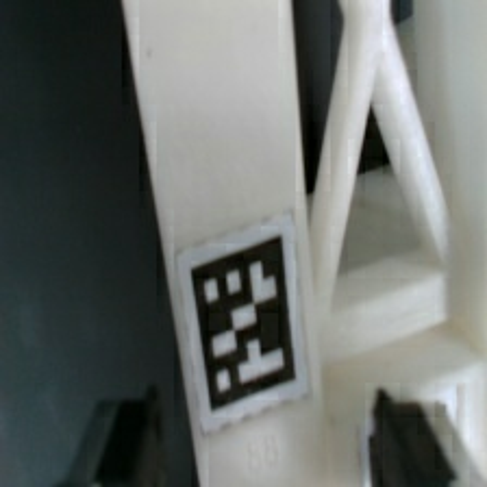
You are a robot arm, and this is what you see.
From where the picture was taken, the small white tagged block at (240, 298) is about 8 cm away.
